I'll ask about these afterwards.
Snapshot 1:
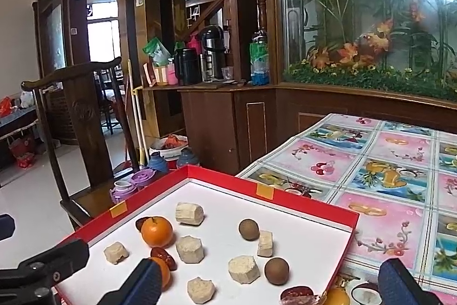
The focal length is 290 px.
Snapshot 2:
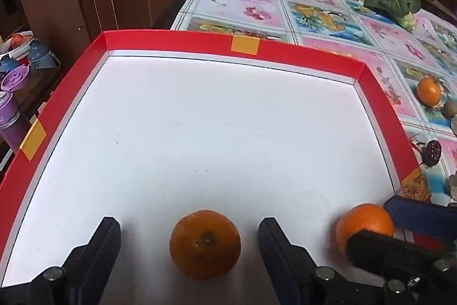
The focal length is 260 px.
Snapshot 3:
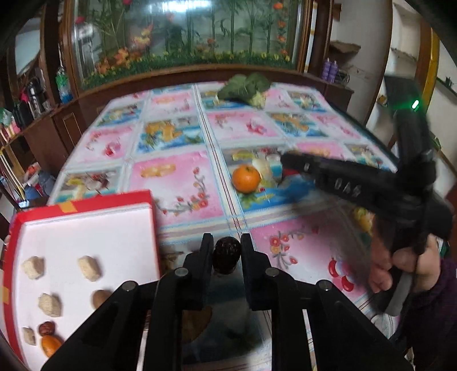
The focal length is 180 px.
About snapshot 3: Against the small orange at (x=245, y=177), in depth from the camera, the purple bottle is farther.
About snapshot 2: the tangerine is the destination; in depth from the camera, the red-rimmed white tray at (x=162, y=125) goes closer
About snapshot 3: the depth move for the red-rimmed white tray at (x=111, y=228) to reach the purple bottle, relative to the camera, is farther
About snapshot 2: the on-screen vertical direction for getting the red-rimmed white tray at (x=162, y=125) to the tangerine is down
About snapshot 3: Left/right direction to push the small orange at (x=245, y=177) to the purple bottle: right.
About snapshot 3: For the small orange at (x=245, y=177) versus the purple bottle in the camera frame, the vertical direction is down.
